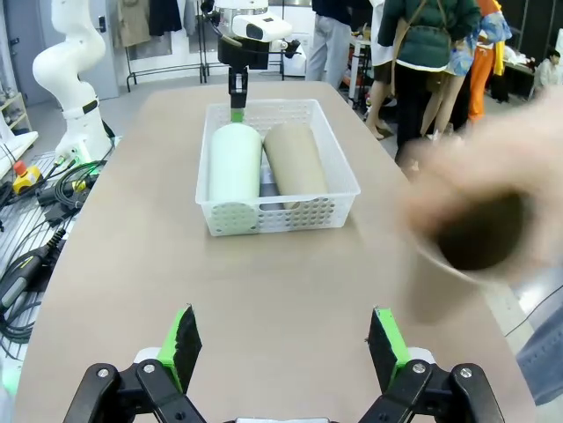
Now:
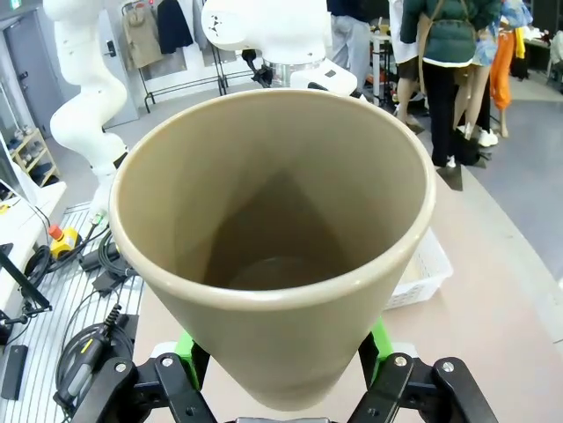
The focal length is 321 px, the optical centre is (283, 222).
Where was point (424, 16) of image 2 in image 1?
[402, 20]
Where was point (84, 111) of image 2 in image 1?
[65, 55]
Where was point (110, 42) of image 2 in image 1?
[102, 18]
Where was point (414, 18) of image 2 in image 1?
[393, 22]
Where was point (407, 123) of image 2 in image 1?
[377, 126]
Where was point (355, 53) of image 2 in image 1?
[334, 53]
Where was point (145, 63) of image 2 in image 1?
[133, 42]
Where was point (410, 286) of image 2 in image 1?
[317, 196]
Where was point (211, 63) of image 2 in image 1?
[196, 51]
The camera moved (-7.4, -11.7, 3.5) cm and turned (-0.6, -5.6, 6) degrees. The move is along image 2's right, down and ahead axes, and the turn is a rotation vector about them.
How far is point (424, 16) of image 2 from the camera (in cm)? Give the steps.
Same point in image 1: (402, 20)
Lens distortion: too large to triangulate
Estimated depth ≈ 138.0 cm
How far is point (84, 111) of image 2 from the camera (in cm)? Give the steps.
Same point in image 1: (65, 55)
Lens distortion: too large to triangulate
Estimated depth ≈ 62.1 cm
